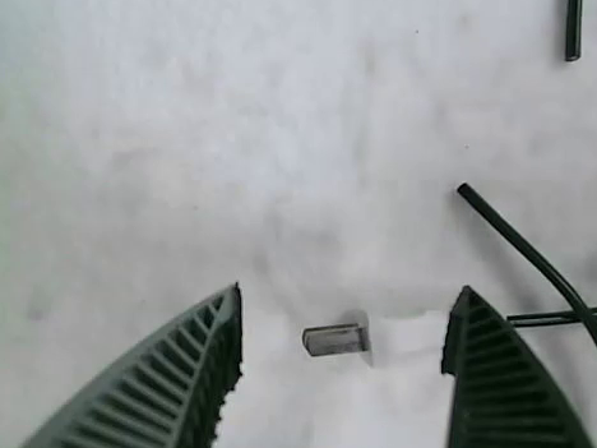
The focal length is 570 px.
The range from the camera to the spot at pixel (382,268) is 16.3 centimetres.
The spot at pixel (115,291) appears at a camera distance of 16.7 centimetres.
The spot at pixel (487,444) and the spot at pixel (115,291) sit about 11.5 centimetres from each other.
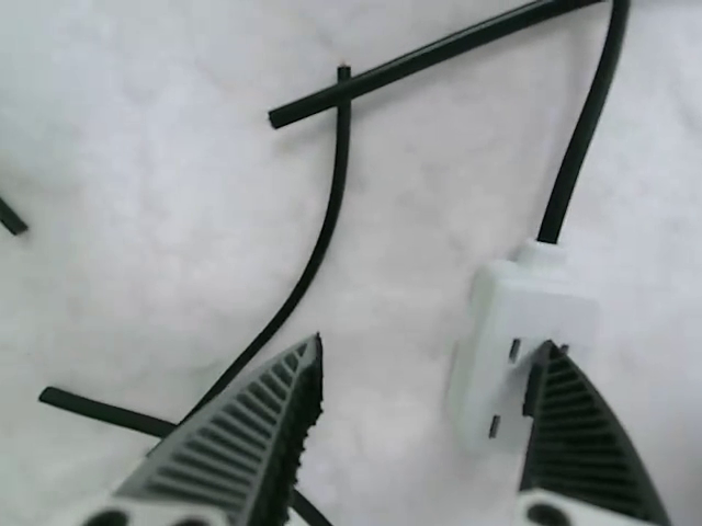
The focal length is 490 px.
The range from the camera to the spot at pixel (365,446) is 15.1 centimetres.
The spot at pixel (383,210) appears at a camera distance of 12.9 centimetres.
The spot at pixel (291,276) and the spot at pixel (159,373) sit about 5.0 centimetres from each other.
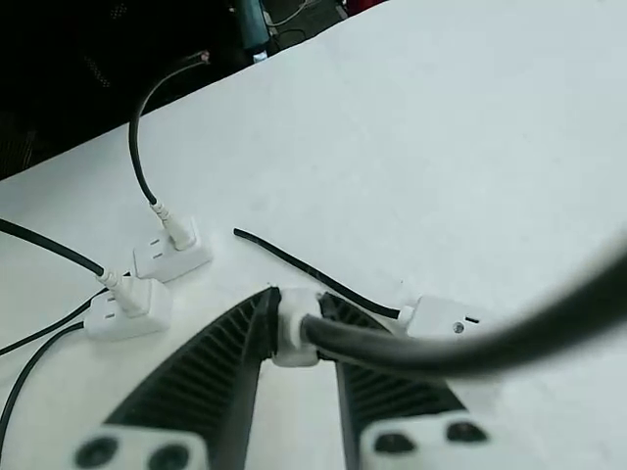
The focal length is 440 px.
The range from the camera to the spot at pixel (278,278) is 27.7 centimetres.
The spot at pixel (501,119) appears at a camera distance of 29.0 centimetres.
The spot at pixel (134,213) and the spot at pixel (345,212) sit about 16.7 centimetres from each other.
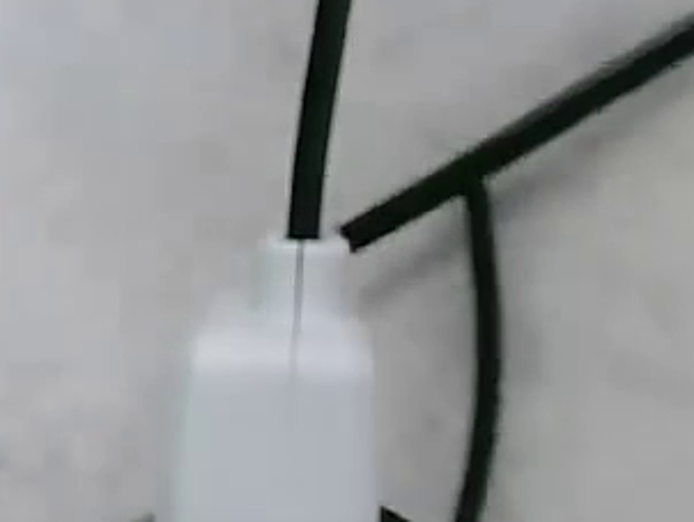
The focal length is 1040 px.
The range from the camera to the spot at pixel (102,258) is 16.2 centimetres.
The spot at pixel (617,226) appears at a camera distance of 14.5 centimetres.
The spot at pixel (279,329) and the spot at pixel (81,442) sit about 7.0 centimetres from each other.
